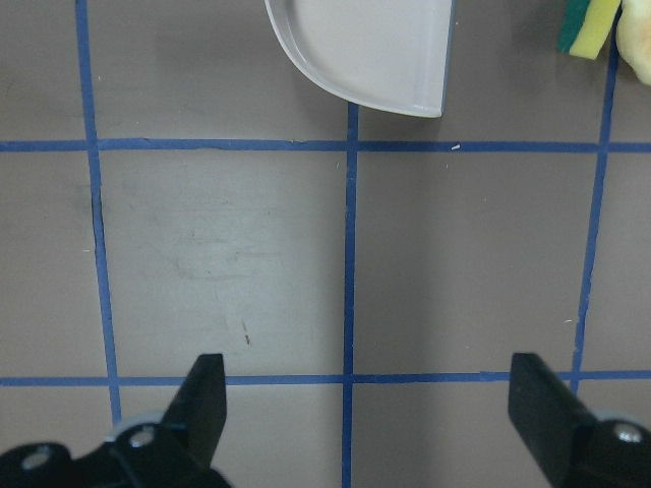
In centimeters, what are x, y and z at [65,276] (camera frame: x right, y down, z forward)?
(-25.8, 3.2, 45.7)

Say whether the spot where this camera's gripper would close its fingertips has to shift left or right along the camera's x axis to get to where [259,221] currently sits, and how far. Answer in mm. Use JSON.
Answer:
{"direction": "left", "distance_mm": 82}

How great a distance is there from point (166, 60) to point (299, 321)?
0.271m

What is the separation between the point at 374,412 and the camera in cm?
49.8

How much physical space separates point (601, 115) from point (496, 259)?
165 mm

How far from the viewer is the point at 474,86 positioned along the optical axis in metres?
0.435

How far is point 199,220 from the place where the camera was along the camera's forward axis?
450 millimetres

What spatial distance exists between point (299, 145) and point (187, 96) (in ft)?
0.357

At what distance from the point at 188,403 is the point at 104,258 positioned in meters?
0.391

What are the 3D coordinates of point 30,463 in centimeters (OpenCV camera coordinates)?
(-5.6, 4.1, 8.7)

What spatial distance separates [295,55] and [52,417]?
433 mm

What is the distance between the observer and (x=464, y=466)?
1.691ft

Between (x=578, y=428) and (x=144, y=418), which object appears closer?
(x=578, y=428)

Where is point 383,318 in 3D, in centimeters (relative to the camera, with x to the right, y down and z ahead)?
(5.0, 7.6, 47.7)

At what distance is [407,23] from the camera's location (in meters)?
0.417

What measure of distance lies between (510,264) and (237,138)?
28.9cm

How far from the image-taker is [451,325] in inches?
18.94

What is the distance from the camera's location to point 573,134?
17.60 inches

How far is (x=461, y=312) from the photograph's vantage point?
1.570 ft

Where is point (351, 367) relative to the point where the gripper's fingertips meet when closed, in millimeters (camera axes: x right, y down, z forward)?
(6, 89, 327)

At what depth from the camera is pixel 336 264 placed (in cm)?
46.4

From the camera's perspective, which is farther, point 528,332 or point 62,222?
point 528,332

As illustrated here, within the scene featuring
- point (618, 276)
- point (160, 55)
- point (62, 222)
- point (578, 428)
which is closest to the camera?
point (578, 428)

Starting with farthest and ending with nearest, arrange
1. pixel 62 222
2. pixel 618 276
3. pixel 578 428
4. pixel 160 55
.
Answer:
pixel 618 276
pixel 62 222
pixel 160 55
pixel 578 428

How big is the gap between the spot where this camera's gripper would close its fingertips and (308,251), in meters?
0.304

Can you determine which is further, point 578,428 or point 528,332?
point 528,332

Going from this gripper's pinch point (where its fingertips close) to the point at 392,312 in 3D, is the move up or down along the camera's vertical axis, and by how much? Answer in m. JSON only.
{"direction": "down", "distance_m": 0.031}
